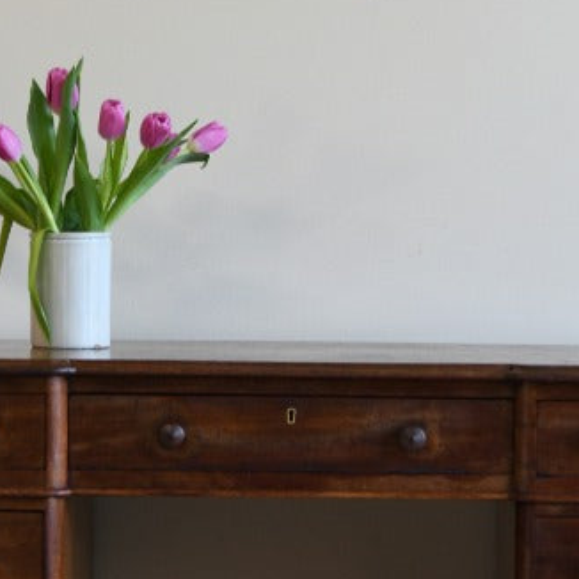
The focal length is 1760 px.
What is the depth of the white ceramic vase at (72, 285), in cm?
281.2
